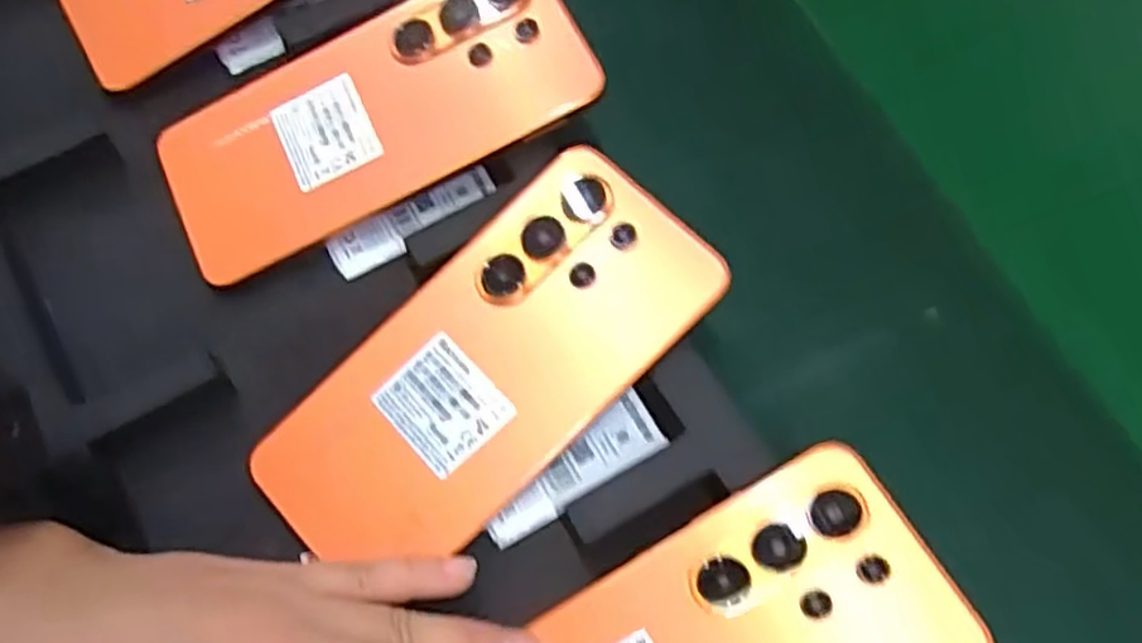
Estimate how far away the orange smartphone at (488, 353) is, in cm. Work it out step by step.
Edges: (308, 549), (665, 207)
Actual size across the line of sight ~ 17.2 cm
Size in pixels = sqrt((665 - 308)**2 + (549 - 207)**2) = 494 px
Focal length ~ 840 px
Depth = focal length * actual size / size in pixels = 840 * 17.2 / 494 = 29.2 cm
